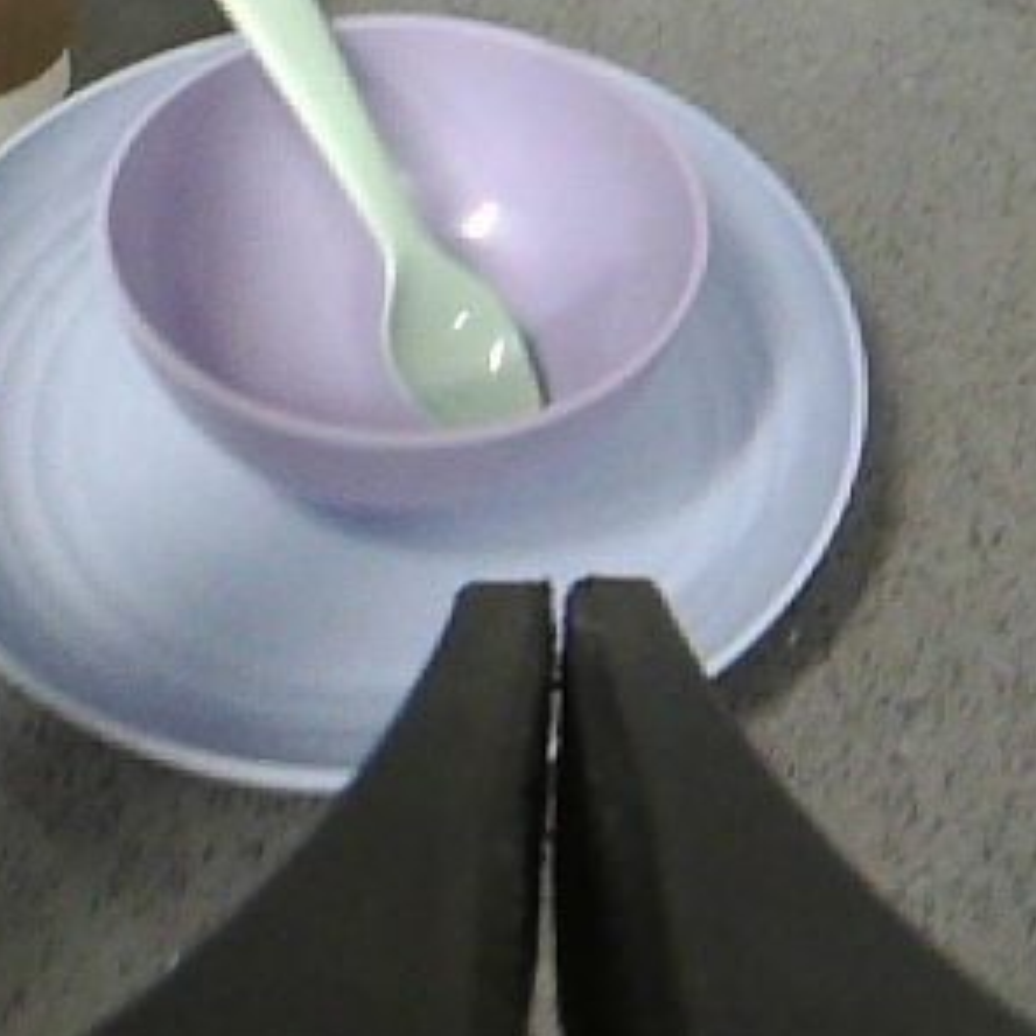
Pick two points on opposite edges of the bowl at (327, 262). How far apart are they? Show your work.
Actual size ≈ 12.4 cm
Endpoints: (106, 262), (705, 262)
Size in the image = 705 − 106 = 599 px
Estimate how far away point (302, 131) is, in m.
0.424
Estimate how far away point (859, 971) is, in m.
0.072
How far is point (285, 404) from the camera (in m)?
0.402
